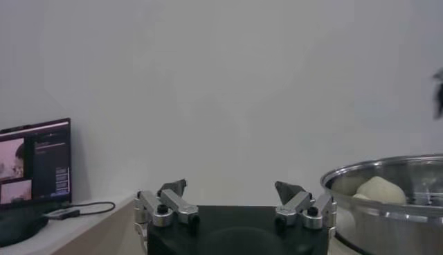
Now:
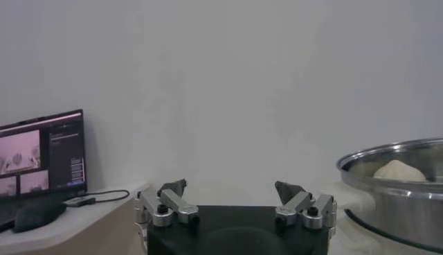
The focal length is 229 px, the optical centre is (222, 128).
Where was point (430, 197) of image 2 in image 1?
[407, 218]
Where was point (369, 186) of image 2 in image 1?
[350, 205]
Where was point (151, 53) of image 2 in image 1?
[142, 64]
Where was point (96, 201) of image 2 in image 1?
[80, 213]
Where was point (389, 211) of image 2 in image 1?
[368, 230]
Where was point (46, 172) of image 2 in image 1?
[29, 182]
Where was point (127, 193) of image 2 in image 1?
[112, 205]
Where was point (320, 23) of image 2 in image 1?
[307, 41]
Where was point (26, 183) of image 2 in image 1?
[7, 193]
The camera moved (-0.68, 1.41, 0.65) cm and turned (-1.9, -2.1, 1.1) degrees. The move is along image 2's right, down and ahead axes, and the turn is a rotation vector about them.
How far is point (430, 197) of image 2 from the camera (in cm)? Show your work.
In image 1: (407, 218)
Lens distortion: small
Without the rotation = (407, 218) rotated by (1.9, 2.1, -1.1) degrees = (421, 208)
Parallax in y = 208 - 197 = 11 px
Pixels from centre = 208 - 128 = 80 px
Depth = (focal length * move down - pixels from centre * move ahead) / parallax = (229 * 1.41 - 80 * 0.65) / 11 = (322.89 - 52) / 11 = 270.89 / 11 = 24.6 cm
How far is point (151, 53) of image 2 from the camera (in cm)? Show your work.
In image 1: (142, 64)
Lens distortion: small
Without the rotation = (142, 64) rotated by (1.9, 2.1, -1.1) degrees = (149, 58)
Parallax in y = 58 - 53 = 5 px, too small to triangulate
Depth ≈ 70.0 cm
